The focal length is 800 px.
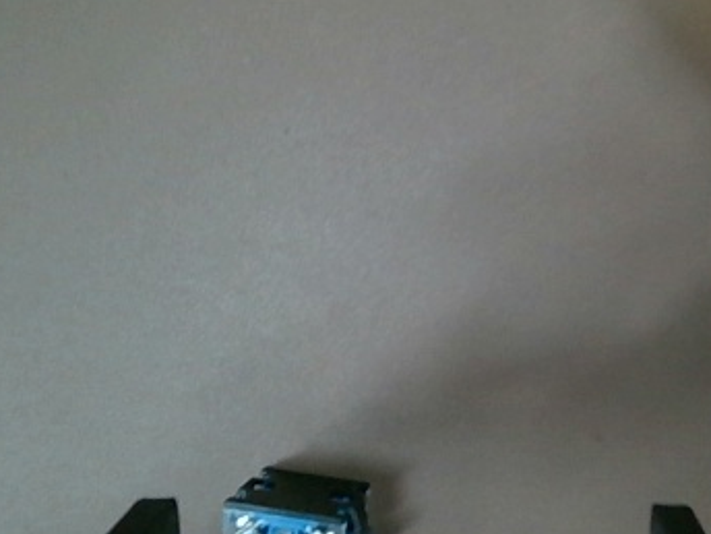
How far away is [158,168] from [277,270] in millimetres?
47

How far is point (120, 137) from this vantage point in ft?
0.807

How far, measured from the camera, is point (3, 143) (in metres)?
0.257

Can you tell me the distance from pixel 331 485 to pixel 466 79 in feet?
0.397

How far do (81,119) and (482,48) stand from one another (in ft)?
0.397

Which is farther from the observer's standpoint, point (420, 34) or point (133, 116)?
point (133, 116)

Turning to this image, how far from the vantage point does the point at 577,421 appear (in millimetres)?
219

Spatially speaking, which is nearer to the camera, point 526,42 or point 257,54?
point 526,42

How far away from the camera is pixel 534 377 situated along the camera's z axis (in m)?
0.221

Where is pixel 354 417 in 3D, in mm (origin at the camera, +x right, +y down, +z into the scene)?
(0, 43, 237)

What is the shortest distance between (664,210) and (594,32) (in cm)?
5.1

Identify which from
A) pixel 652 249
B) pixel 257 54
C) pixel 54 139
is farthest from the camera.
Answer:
pixel 54 139

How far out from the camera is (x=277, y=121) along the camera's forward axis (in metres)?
0.232

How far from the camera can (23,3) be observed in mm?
249

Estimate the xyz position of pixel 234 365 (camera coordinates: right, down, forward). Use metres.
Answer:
(-0.035, 0.029, 0.245)

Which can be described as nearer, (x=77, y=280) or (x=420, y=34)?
(x=420, y=34)

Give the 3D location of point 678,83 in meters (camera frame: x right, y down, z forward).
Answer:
(0.085, -0.048, 0.199)

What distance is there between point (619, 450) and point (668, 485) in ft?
0.055

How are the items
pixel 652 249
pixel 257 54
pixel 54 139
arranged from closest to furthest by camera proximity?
pixel 652 249 < pixel 257 54 < pixel 54 139

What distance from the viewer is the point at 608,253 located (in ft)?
0.691

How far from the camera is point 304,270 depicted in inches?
9.27

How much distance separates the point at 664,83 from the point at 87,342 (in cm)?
18.5

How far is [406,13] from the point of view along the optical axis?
8.58 inches
